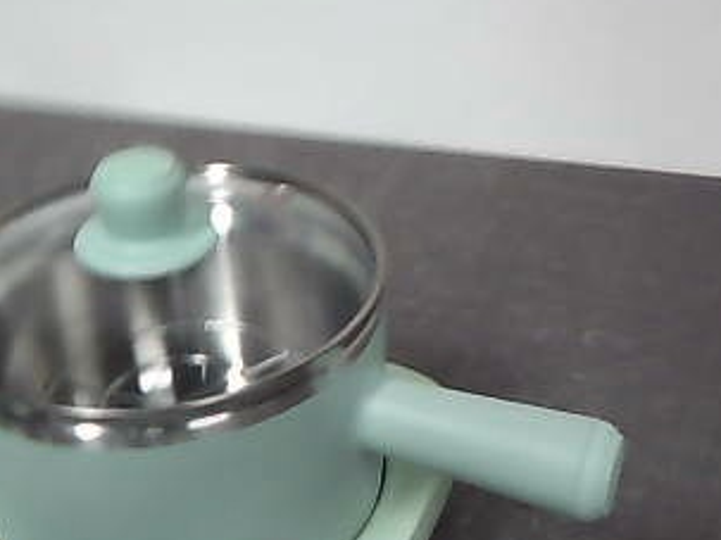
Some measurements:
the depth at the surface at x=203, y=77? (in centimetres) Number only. 82.1
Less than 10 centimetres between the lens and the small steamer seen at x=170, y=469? No.
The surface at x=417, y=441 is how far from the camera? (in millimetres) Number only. 344
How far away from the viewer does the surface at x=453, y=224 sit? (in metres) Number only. 0.685
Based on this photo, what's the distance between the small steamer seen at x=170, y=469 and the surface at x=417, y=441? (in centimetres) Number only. 8.2
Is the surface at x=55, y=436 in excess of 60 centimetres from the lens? No.
